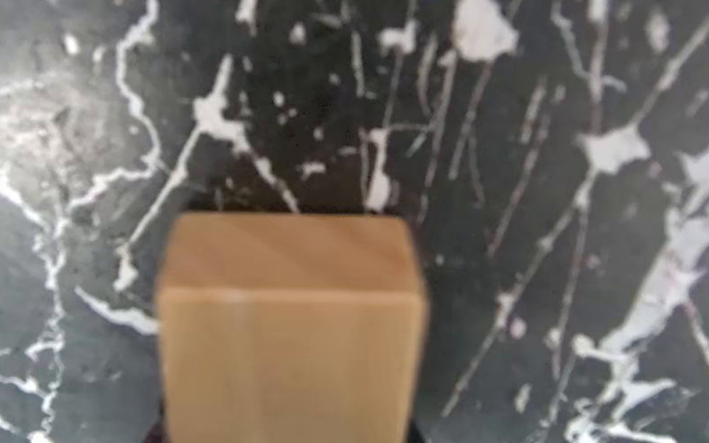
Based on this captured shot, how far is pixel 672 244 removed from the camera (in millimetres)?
86

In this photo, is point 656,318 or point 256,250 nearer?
point 256,250

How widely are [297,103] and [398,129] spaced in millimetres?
13

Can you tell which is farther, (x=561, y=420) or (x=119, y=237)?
(x=561, y=420)

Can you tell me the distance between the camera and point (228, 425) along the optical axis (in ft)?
0.252

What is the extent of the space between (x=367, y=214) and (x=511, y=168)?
1.9 cm

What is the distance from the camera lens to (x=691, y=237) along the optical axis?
8.6 cm

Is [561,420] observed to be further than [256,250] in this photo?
Yes

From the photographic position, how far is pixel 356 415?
78 mm

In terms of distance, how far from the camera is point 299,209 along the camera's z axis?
0.078 m

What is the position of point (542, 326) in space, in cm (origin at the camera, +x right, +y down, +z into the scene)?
(2.6, 1.3, 9.3)

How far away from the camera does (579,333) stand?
0.309 ft

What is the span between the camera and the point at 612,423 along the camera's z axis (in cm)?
10.7

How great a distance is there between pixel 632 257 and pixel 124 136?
0.068 meters

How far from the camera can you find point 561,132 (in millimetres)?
75

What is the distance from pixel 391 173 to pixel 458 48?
0.017 metres

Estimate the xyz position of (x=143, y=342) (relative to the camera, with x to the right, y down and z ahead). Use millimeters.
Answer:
(-31, 16, 89)

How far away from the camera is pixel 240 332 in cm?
6.9

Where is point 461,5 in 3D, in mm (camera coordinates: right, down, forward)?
(11, -22, 64)

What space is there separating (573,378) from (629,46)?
0.164 ft
